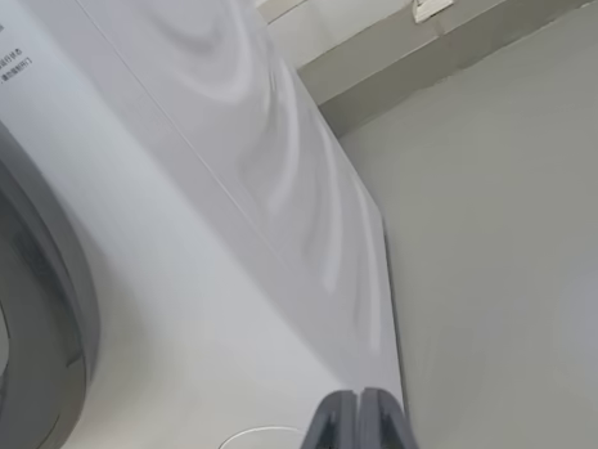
point column 441, row 25 z distance from camera:
1012mm.
point column 594, row 329 camera distance:
537mm.
point column 521, row 268 / point column 594, row 329 distance:
125mm.
point column 170, row 225 to point column 187, row 372 dist:
134mm.
extra depth of point column 521, row 268 over point column 215, row 309:
212mm.
